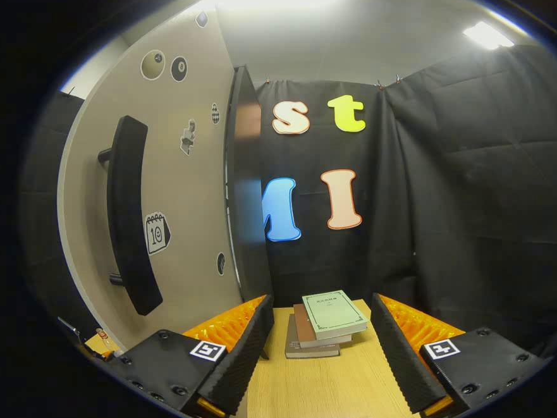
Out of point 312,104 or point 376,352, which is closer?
point 376,352

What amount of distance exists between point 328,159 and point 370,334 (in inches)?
32.91

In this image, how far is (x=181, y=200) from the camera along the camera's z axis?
0.25 m

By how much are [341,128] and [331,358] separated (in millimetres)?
1082

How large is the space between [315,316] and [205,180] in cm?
53.1

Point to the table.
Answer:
(320,393)

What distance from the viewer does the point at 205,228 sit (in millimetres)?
310

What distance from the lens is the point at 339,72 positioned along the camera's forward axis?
944 millimetres

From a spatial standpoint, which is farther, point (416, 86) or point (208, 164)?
point (416, 86)

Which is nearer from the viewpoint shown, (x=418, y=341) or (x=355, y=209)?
(x=418, y=341)

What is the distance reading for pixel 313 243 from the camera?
2.838 ft

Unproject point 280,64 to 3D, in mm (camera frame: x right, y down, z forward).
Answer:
(-55, -1030, 961)

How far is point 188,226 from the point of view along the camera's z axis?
0.26m

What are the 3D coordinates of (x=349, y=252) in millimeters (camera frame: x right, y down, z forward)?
(319, 223, 848)

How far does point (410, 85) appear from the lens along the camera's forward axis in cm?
67.4

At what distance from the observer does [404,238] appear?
0.75m

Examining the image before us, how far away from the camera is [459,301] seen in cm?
44.2

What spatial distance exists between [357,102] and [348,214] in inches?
28.15
